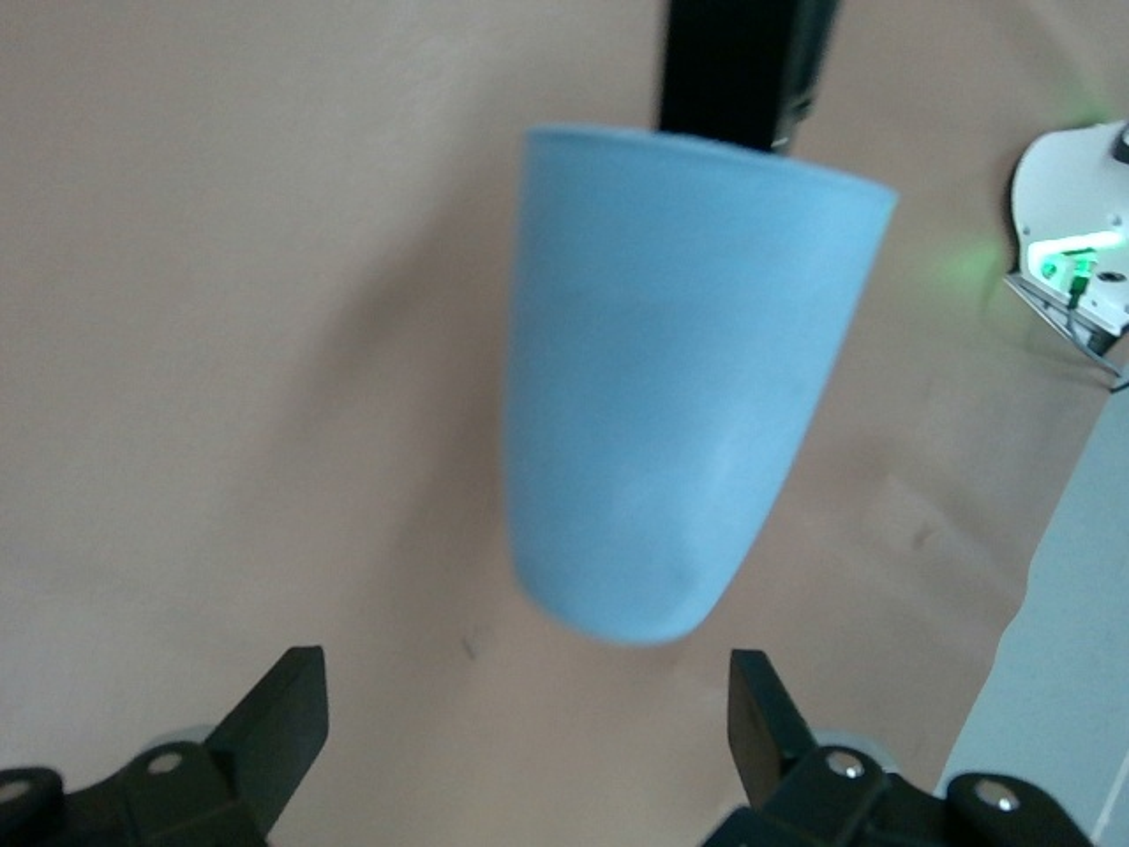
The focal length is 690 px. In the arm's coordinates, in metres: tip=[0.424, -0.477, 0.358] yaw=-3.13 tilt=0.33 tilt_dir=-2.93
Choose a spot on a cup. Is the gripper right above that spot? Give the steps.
Cup: pixel (681, 389)
Spot straight below the gripper: (400, 507)
Gap right in the picture ≈ 0.032 m
Gap up in the picture ≈ 0.072 m
Picture right, in the arm's axes = (cos(yaw), sin(yaw)) = (cos(-3.13), sin(-3.13)) = (-1.000, -0.012)
Picture up, in the arm's axes = (-sin(yaw), cos(yaw)) = (0.012, -1.000)
Move = gap right × picture right + gap up × picture up = 0.032 × (-1.000, -0.012) + 0.072 × (0.012, -1.000) = (-0.031, -0.072) m
New position = tip + move = (0.424, -0.477) + (-0.031, -0.072) = (0.393, -0.549) m
Length of the move = √((-0.031)² + (-0.072)²) = 0.078 m
Lined up (within 0.02 m)? 0.078 ≥ 0.02, so no
